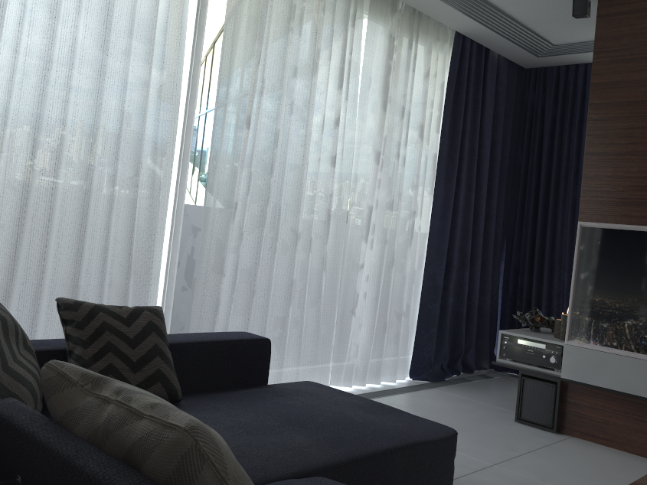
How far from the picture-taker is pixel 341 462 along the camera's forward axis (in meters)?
2.12

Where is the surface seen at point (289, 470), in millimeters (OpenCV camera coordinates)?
(-98, 647, 1974)

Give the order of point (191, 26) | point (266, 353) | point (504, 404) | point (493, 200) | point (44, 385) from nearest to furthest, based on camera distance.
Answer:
point (44, 385) → point (266, 353) → point (191, 26) → point (504, 404) → point (493, 200)

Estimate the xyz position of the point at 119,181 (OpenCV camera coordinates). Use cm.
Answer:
(-95, -29, 314)

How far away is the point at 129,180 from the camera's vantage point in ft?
10.3

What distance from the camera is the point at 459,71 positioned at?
5023 millimetres

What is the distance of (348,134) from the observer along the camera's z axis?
13.7 ft

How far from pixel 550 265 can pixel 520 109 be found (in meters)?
1.35

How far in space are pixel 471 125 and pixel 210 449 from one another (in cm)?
455

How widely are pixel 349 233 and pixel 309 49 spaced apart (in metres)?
1.17

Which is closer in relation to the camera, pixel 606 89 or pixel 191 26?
pixel 191 26

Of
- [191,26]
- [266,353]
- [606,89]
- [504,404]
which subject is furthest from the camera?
[504,404]

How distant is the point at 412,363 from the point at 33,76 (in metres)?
3.25

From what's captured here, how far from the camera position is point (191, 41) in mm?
3431

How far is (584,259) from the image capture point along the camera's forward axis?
152 inches

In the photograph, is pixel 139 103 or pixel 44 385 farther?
pixel 139 103

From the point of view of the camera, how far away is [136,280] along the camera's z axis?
10.7 ft

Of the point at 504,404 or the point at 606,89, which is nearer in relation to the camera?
the point at 606,89

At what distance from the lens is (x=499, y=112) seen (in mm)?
5458

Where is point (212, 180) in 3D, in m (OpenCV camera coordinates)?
(-0.57, -0.32, 3.43)

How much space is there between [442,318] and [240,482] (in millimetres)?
4237

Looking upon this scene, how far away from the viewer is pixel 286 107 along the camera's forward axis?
12.4ft

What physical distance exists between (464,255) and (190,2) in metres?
2.86
